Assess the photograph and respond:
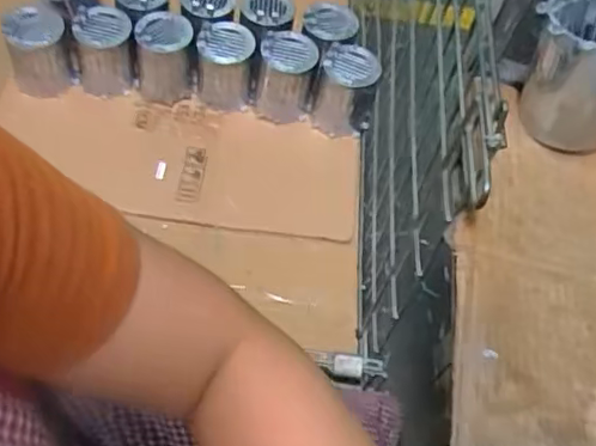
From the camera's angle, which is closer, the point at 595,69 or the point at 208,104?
the point at 595,69

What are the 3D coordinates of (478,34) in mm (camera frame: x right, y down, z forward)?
(162, -171, 631)

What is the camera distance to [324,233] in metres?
1.00

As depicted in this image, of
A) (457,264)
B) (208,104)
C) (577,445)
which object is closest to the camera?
(577,445)

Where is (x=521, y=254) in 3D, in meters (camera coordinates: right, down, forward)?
(0.176, 0.024, 0.558)

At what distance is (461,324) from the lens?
20.15 inches

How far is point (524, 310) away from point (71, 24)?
2.586 feet

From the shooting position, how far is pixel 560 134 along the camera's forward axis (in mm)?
607

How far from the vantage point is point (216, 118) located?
3.573 ft

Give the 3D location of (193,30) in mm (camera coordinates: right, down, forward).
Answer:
(-156, -286, 1009)

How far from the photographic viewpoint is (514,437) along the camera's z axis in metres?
0.48

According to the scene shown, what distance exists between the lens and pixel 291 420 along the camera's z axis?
1.142 ft

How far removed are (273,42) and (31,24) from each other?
1.178 ft

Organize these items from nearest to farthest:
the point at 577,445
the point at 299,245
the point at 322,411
1. the point at 322,411
2. the point at 577,445
3. the point at 299,245

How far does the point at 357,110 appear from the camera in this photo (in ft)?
3.50

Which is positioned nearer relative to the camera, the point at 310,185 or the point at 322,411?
the point at 322,411

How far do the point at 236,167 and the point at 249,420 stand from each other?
0.74m

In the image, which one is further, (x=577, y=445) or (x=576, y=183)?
(x=576, y=183)

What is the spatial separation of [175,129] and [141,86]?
0.345 ft

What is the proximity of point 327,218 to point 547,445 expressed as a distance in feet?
1.86

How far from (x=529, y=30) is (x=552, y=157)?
0.435ft

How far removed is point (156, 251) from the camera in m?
0.35

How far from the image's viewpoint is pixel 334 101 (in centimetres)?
105.8
